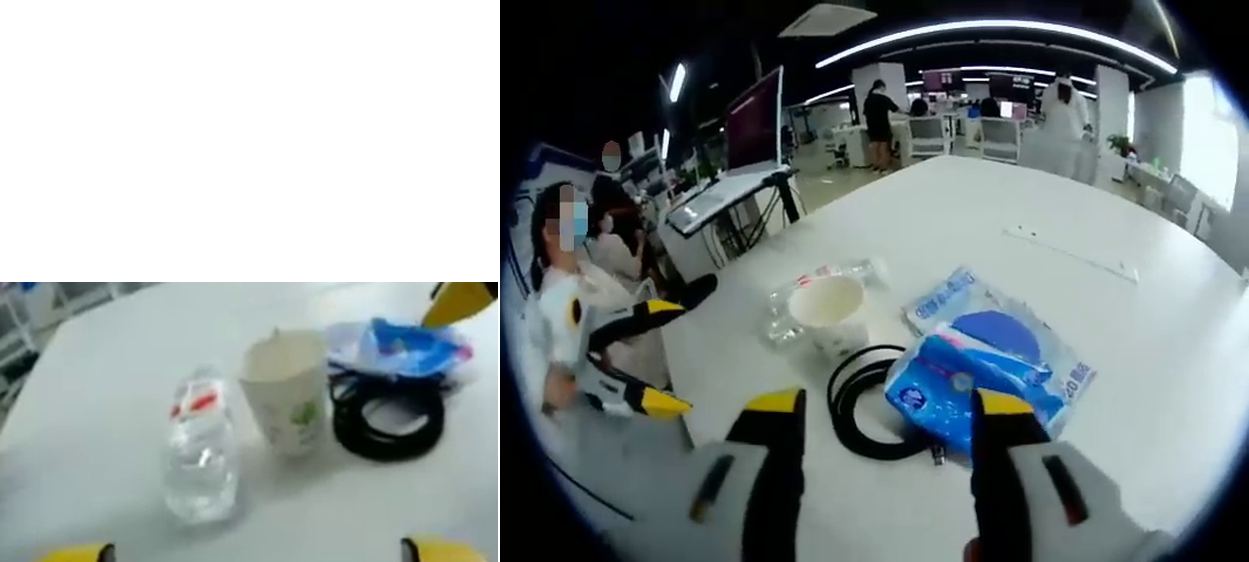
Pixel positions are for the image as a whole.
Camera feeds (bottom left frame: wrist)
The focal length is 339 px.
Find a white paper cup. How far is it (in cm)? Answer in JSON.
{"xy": [288, 387], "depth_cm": 22.7}
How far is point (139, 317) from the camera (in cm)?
75.2
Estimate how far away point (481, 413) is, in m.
0.26
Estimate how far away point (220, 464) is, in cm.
24.7
